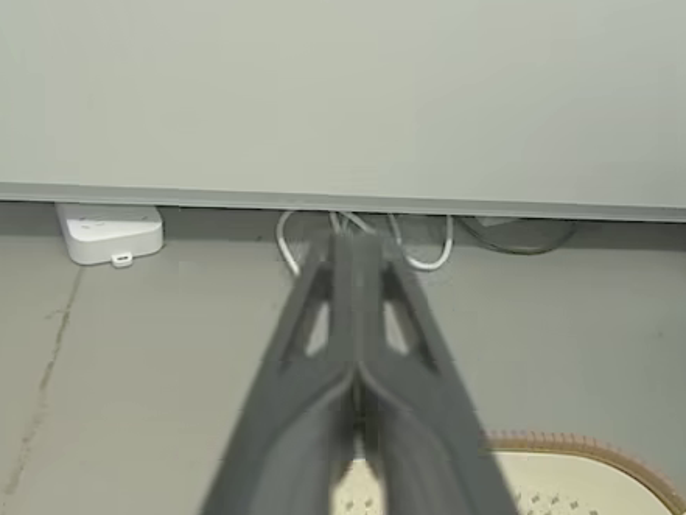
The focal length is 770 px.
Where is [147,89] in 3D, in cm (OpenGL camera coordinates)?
(-17.5, 15.1, -67.7)

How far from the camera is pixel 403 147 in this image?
2.454ft

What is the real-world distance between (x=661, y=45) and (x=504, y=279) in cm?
29.3

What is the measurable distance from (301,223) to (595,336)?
341mm

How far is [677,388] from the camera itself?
29.36 inches

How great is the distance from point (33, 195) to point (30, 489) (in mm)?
287

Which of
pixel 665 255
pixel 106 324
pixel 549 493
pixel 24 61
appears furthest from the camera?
pixel 665 255

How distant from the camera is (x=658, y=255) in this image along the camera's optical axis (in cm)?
91.2

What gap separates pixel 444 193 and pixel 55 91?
15.29 inches

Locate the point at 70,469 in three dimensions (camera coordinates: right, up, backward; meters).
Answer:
(-0.208, -0.161, -0.601)

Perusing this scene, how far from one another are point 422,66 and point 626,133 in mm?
237

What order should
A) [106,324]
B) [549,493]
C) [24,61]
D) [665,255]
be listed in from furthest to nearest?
[665,255], [106,324], [24,61], [549,493]

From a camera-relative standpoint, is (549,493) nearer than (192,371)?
Yes

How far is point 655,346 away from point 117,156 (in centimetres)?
57.7

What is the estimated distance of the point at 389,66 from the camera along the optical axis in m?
0.687

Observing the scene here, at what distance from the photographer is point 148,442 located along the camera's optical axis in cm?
62.9

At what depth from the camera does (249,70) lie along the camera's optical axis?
0.674 metres

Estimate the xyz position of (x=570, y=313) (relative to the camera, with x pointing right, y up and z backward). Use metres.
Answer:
(0.244, -0.060, -0.812)

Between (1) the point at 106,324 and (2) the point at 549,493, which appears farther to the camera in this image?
(1) the point at 106,324

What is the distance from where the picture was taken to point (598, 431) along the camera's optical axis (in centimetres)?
69.3

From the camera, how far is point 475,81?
70.6 cm

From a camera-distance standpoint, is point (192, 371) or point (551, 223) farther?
point (551, 223)

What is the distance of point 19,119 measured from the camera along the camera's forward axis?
0.683 meters
